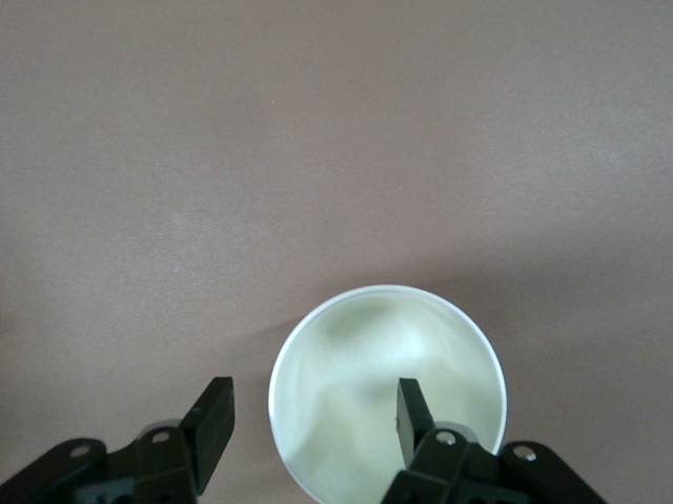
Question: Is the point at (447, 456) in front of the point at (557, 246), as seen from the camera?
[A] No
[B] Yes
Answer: B

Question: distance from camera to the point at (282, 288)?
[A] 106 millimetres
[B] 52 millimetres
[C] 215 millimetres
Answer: C

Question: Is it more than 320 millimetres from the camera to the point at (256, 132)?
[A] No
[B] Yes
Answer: A

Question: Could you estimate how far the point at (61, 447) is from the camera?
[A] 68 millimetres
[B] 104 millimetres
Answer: B

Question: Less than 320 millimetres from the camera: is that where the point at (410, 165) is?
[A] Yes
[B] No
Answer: A

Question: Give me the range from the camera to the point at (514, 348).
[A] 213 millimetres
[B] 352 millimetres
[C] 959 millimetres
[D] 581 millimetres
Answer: A

